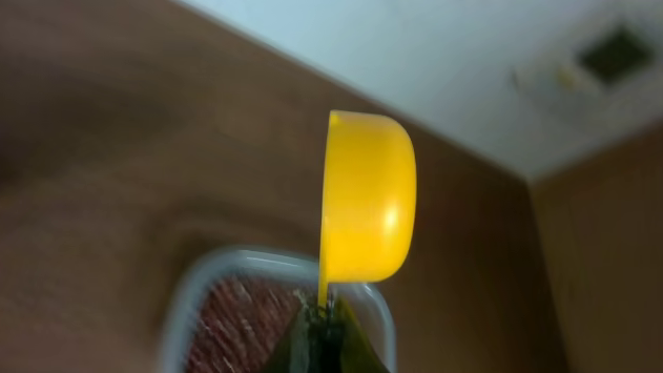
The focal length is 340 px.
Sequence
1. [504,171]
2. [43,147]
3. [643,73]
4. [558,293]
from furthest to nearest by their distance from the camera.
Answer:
1. [504,171]
2. [558,293]
3. [643,73]
4. [43,147]

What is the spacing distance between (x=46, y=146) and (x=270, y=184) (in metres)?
0.188

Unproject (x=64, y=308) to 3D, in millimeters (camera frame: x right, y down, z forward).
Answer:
(-184, 84, 231)

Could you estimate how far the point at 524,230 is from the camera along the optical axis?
0.571m

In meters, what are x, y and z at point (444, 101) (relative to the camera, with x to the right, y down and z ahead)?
(0.164, -0.123, 0.494)

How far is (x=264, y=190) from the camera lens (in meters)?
0.348

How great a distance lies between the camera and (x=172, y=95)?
0.340 meters

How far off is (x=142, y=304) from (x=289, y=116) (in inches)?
9.80

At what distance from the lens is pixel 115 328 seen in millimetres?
240

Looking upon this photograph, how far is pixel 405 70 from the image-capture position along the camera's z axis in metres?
0.451

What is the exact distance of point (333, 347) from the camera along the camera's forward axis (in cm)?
7.0

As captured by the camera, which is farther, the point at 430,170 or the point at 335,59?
the point at 430,170

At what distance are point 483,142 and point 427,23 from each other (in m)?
0.253

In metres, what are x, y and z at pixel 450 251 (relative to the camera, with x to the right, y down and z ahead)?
(0.158, 0.087, 0.455)

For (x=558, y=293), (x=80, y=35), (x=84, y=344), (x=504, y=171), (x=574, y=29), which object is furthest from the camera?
(x=504, y=171)

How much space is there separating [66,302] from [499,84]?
515 mm

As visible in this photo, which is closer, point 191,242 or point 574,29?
point 191,242

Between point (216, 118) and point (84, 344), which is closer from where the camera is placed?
point (84, 344)

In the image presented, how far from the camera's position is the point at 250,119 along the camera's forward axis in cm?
37.7

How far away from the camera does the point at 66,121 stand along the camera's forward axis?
28.0 cm

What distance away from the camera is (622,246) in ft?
1.589

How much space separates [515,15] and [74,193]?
46.0cm

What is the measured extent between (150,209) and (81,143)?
3.08 inches
